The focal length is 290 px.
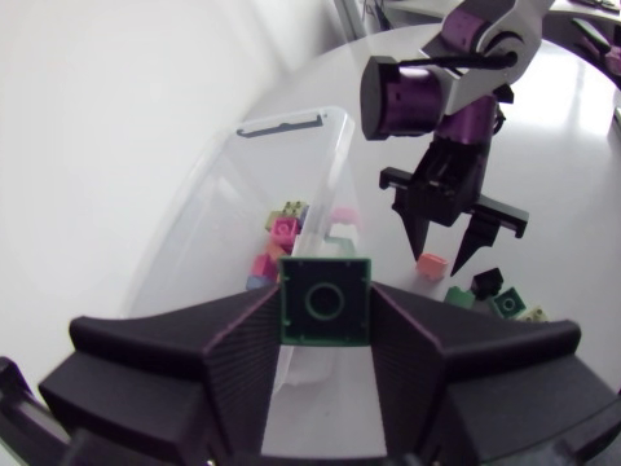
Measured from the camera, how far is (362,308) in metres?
0.096

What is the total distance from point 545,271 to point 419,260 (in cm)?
16.6

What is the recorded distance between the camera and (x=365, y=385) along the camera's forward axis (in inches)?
11.53

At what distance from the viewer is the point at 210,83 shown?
24.72 inches

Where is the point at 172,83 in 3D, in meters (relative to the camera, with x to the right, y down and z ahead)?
(-0.309, -0.321, 0.534)

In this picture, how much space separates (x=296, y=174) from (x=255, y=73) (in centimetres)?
56.4

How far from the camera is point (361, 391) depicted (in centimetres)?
29.1

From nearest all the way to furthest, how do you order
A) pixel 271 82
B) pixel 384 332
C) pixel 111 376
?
pixel 111 376 < pixel 384 332 < pixel 271 82

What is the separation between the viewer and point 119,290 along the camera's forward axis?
486 mm

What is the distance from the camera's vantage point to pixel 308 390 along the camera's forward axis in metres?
0.313

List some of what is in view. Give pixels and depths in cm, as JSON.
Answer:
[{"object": "dark green brick", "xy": [326, 295], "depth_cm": 9.7}]

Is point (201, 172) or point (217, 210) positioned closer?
point (201, 172)

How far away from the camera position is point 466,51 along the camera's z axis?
171 millimetres

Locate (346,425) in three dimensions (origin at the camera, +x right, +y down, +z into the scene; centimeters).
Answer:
(3.6, 21.5, 27.5)

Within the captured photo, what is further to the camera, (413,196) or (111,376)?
(413,196)

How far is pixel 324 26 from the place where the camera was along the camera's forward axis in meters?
1.072

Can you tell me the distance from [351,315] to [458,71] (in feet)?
0.667

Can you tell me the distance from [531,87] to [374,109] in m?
0.502
